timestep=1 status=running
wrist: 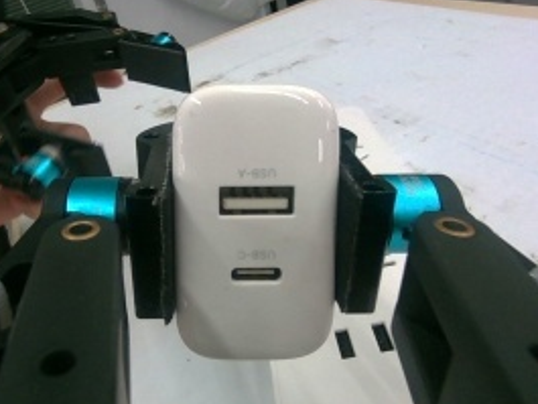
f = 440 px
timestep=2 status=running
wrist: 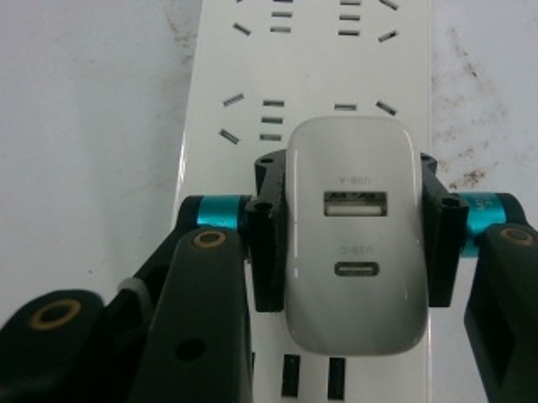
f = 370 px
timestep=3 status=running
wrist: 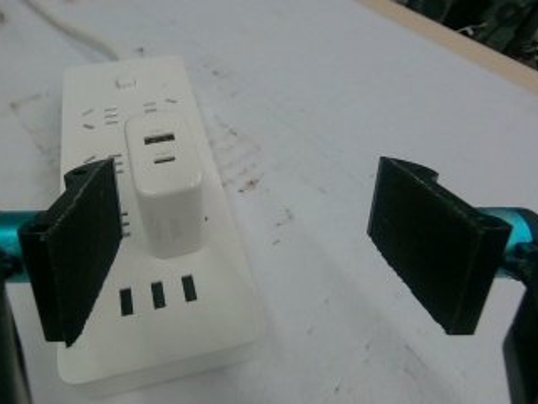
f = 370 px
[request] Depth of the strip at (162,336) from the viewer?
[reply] 15.1 cm
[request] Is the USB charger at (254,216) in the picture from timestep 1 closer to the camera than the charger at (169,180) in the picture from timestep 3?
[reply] Yes
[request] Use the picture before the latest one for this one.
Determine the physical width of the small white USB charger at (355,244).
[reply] 3.3 cm
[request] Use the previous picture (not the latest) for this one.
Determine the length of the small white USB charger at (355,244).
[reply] 6.0 cm
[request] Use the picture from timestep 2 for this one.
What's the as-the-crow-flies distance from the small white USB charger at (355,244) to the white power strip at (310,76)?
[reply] 6.9 cm
